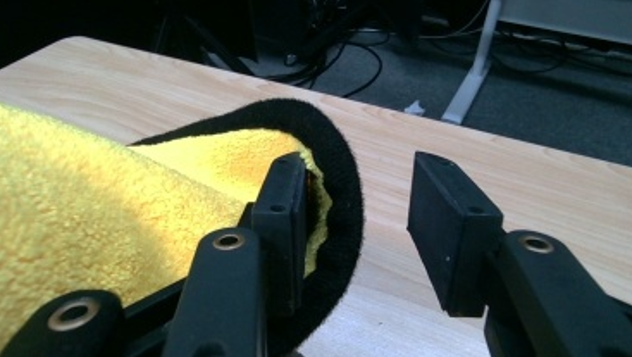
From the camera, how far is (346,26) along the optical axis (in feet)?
5.568

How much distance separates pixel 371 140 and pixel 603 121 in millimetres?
1321

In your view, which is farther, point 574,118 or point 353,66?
point 353,66

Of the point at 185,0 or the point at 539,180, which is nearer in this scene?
the point at 539,180

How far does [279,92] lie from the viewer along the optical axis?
0.397 m

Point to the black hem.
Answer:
[345, 178]

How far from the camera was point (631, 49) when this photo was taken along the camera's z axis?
1.446 metres

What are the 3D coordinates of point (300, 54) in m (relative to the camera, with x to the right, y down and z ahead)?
(-0.063, -0.522, 1.568)

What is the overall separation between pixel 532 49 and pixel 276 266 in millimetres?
1899

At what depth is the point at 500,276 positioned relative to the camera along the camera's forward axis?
6.8 centimetres

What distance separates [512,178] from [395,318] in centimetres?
15.1

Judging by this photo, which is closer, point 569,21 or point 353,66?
point 569,21

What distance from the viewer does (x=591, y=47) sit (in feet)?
4.993

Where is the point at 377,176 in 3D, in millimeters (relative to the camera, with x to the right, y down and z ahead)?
(51, -1, 303)

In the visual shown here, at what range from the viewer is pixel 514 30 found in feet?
5.368

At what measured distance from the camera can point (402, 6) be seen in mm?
1399

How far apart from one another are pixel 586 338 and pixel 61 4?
1297mm

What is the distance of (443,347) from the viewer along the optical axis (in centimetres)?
20.9
